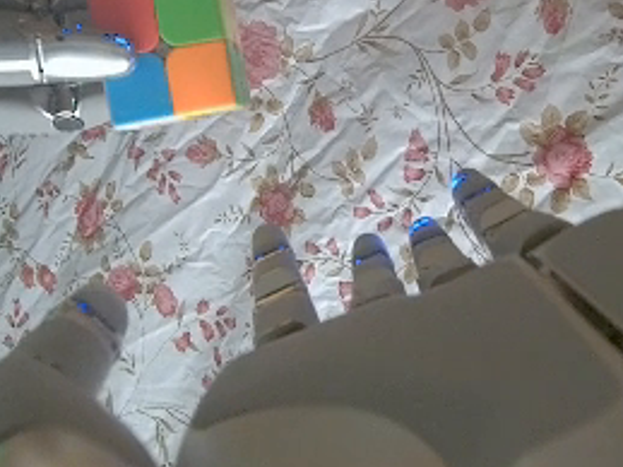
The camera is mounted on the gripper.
[request] How far would I have to move to get from pixel x=405, y=97 to pixel x=345, y=92 in a straight line? (Unit: millimeters) Tell me briefly.
[reply] Around 75 mm.
[request] Depth reading at pixel x=345, y=92? (Unit: millimeters) Tell me briefly.
[reply] Close to 625 mm.
[request] How far away does pixel x=70, y=49 sit from the point where this was shot? (Unit: millimeters) Tell me briefly.
[reply] 193 mm, roughly.
